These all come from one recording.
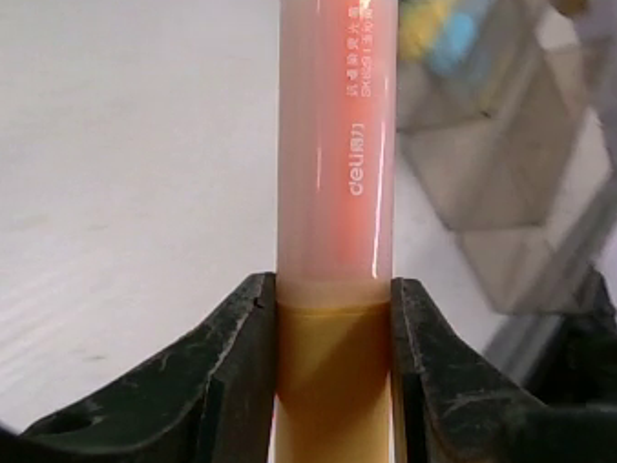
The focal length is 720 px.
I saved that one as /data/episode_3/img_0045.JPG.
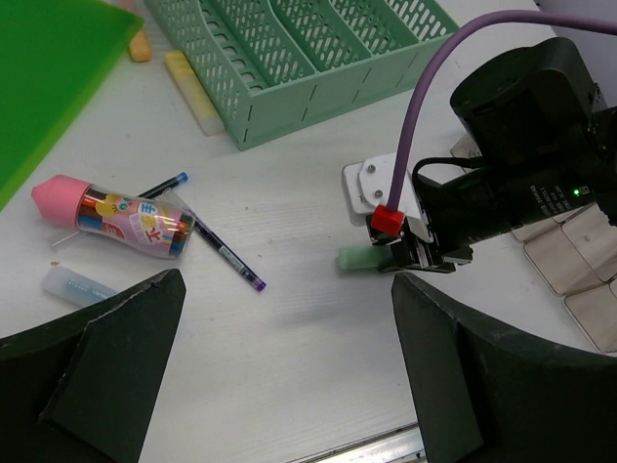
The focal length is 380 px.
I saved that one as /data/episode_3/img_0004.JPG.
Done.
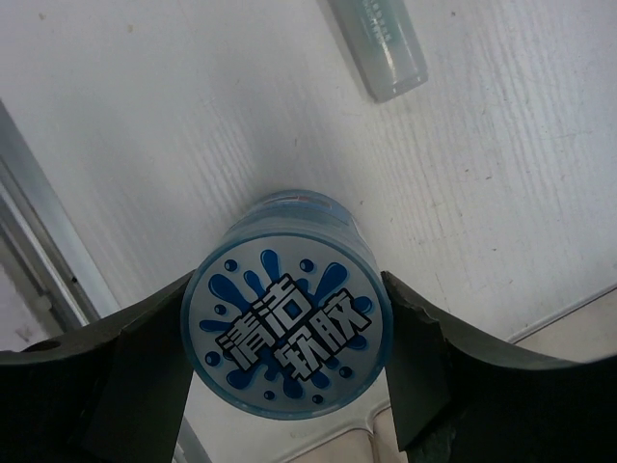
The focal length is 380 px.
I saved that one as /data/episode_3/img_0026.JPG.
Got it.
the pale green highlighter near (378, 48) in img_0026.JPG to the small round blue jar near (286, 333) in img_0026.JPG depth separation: 0.047 meters.
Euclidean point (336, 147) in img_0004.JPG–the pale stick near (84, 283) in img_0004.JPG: 0.315 meters.
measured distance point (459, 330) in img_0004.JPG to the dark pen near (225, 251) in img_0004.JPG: 0.309 meters.
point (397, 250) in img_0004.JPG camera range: 0.306 meters.
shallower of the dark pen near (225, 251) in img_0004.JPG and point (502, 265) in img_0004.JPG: The dark pen near (225, 251) in img_0004.JPG.
